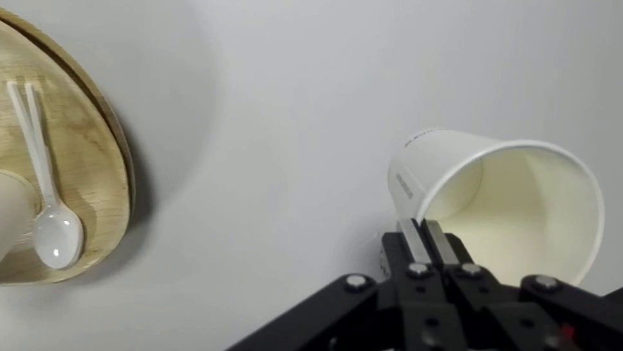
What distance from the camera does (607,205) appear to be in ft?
1.552

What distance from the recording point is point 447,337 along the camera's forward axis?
0.287ft

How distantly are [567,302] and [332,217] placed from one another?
35.5 centimetres

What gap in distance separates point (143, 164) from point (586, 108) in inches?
17.37

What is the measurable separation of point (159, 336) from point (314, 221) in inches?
8.91

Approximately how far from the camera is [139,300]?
48.3cm

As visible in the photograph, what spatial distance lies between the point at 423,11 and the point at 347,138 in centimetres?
13.3

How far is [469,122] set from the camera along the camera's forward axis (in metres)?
0.431

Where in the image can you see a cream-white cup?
(441, 159)

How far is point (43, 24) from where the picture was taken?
382 mm

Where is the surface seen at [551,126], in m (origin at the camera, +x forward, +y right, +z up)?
(0.437, 0.245, 0.050)

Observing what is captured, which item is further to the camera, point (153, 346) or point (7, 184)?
point (153, 346)

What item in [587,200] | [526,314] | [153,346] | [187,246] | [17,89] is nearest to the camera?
[526,314]

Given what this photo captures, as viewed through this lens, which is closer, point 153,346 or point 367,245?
point 367,245

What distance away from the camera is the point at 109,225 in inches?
15.91

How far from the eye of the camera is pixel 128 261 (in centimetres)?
46.5

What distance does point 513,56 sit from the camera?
1.346 feet

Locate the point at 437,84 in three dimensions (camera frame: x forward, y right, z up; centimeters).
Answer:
(41.6, 12.0, 8.6)
